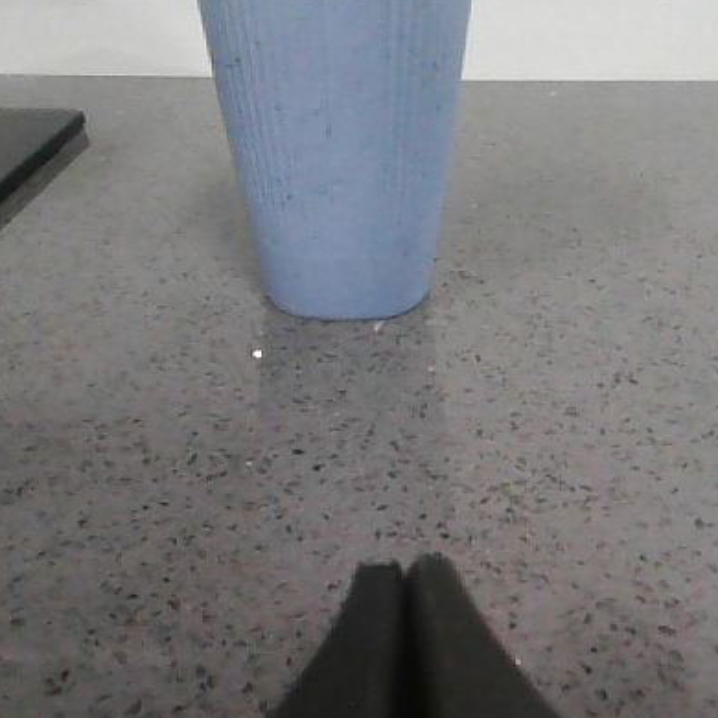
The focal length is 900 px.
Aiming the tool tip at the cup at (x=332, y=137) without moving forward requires 0.9 in to the left and 1.8 in up.
